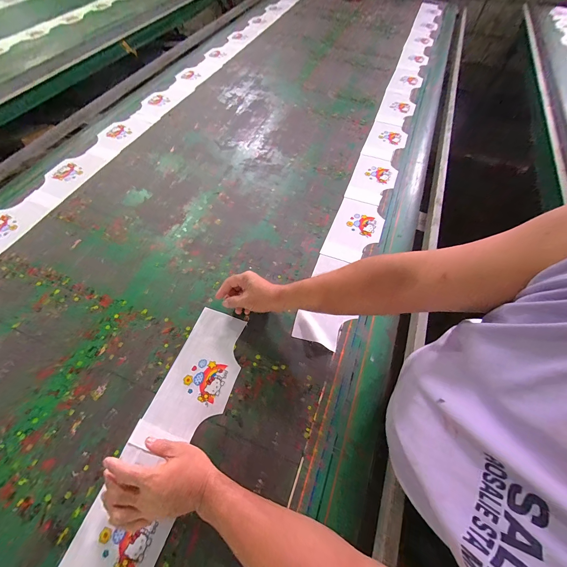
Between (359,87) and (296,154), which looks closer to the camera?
(296,154)

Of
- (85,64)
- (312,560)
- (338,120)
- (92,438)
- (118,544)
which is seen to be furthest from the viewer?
(85,64)

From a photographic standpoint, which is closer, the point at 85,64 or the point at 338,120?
the point at 338,120

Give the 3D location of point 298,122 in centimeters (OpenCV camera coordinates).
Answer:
(5.6, -60.9, 101.1)

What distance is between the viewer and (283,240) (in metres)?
0.716

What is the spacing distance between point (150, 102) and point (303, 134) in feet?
2.025

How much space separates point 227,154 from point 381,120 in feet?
1.997

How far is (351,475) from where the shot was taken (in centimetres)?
46.2

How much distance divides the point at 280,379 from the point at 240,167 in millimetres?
685

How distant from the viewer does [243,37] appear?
4.594ft

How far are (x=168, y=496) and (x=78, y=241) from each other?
2.109 feet

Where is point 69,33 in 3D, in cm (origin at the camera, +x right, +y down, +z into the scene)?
(-106.1, -123.9, 132.2)

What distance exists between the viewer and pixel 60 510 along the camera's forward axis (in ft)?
1.405

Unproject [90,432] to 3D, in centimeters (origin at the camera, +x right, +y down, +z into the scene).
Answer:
(-35.0, 27.0, 48.5)

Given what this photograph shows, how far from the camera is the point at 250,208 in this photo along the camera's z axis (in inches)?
30.84

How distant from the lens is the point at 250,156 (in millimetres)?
907

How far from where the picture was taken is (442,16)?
158.1 centimetres

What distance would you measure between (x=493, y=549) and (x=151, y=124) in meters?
1.288

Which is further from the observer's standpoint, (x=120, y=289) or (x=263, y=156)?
(x=263, y=156)

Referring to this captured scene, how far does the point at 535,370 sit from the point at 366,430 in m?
0.343

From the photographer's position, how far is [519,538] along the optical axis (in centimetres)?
20.7

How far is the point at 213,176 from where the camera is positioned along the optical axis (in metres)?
0.833

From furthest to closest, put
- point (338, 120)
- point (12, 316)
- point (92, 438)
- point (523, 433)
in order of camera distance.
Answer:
point (338, 120), point (12, 316), point (92, 438), point (523, 433)
